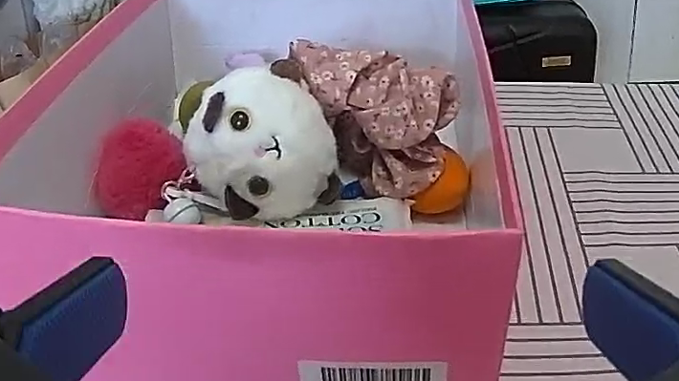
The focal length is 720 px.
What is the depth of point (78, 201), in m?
0.35
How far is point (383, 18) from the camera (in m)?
0.47
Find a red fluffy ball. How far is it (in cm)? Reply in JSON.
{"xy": [132, 163], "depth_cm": 37.1}
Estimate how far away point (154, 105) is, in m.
0.46
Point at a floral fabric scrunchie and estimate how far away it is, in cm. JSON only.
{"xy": [385, 108], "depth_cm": 35.8}
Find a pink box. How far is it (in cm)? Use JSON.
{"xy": [229, 322], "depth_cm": 22.1}
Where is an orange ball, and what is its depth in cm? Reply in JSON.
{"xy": [444, 188], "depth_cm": 36.9}
